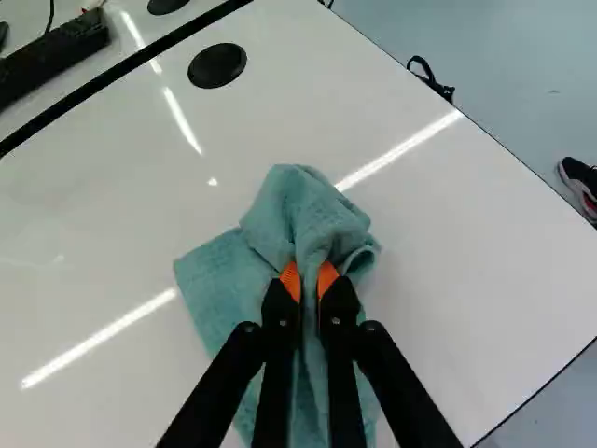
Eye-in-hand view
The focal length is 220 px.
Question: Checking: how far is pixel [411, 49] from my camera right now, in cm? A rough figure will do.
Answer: About 130 cm from the camera.

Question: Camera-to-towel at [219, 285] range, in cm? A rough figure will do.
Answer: It's 20 cm away.

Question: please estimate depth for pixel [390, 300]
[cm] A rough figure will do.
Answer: Close to 20 cm.

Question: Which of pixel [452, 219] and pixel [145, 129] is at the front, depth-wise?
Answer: Pixel [452, 219] sits closer.

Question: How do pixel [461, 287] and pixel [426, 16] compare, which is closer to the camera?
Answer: The closer one is pixel [461, 287].

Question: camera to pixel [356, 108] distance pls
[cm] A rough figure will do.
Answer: Close to 27 cm.

